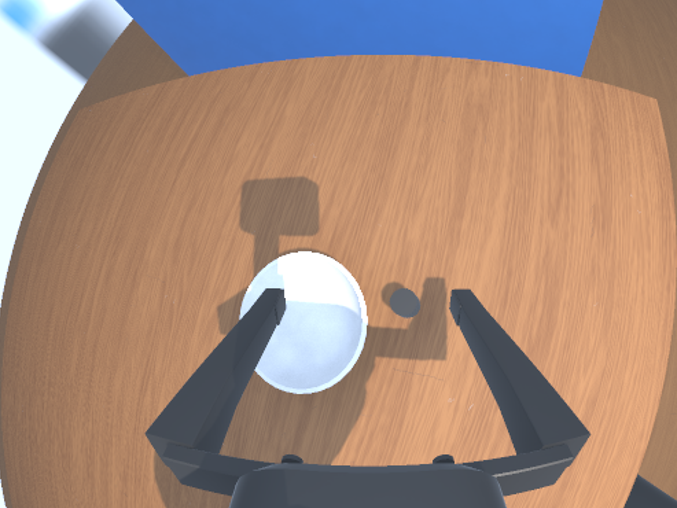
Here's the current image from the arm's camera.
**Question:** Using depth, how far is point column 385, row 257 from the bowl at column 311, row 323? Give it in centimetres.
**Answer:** Roughly 6.7 centimetres in a straight line.

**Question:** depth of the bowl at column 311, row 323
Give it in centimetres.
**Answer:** I'd say 21.9 centimetres.

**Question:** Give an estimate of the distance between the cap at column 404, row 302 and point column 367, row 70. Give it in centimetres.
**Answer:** About 21.6 centimetres, straight-line.

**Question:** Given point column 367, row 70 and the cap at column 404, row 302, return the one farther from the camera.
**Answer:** Farther: point column 367, row 70

